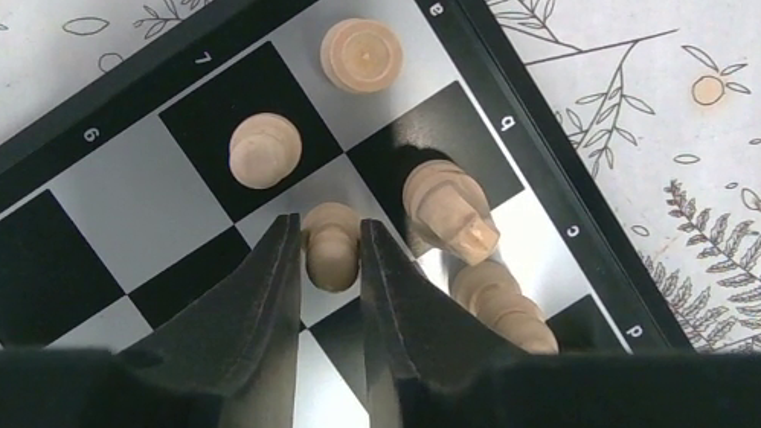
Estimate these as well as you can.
Operator: How far from the camera would you say the board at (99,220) is? [centimetres] Number only.
Robot: 15.6
Operator: If you want to line up with the tan pawn at (266,146), is it a left or a right move?
Robot: left
Operator: The board sideways from the fingers: how far? [centimetres]
Robot: 5.6 left
Operator: The tan pawn at (266,146): how far in front of the fingers, along the direction the hand points? [centimetres] Number only.
Robot: 1.2
